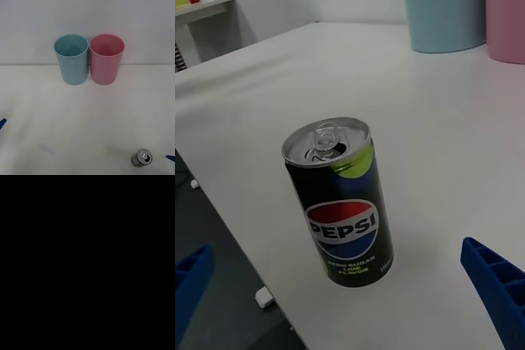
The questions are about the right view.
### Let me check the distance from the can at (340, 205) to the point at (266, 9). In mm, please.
About 1420 millimetres.

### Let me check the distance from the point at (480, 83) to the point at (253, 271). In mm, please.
About 1024 millimetres.

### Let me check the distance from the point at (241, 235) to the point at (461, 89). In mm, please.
About 334 millimetres.

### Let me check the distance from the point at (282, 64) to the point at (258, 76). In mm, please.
About 71 millimetres.

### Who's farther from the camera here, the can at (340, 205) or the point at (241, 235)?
The point at (241, 235).

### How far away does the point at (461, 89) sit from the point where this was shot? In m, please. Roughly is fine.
About 0.45 metres.

